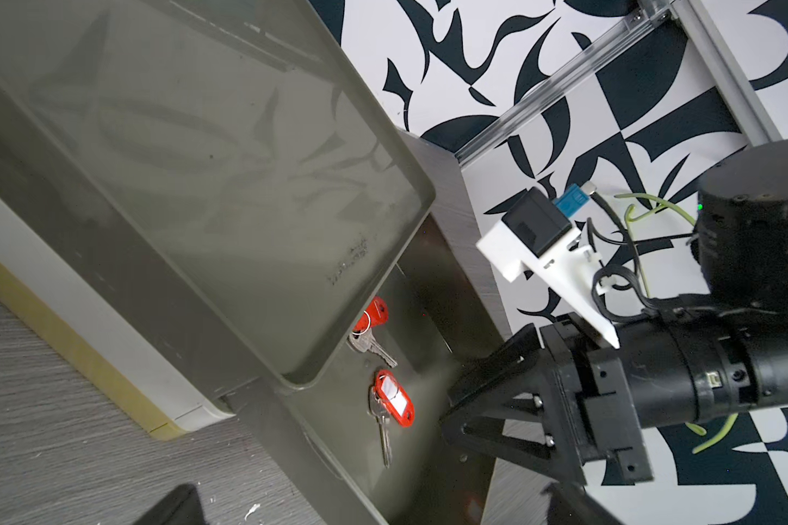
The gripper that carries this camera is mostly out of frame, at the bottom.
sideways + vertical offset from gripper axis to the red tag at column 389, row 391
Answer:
right by 1.5 centimeters, then down by 9.1 centimeters
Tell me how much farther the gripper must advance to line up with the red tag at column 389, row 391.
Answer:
roughly 15.0 centimeters
